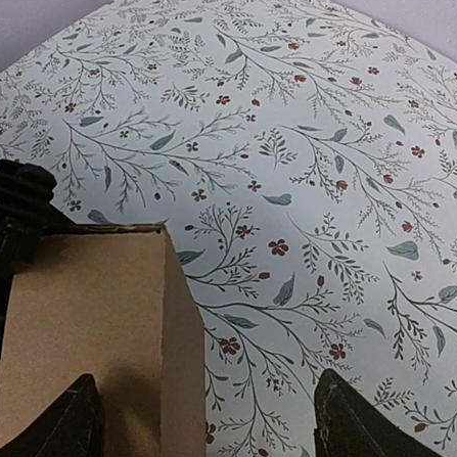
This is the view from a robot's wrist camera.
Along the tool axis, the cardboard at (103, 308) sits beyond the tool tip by 2.1 cm.
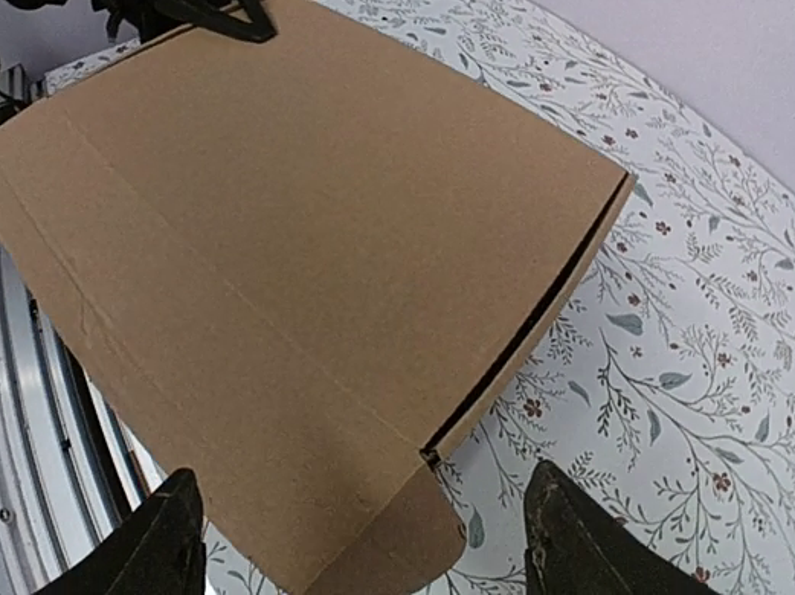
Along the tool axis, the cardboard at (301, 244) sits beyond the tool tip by 11.2 cm.
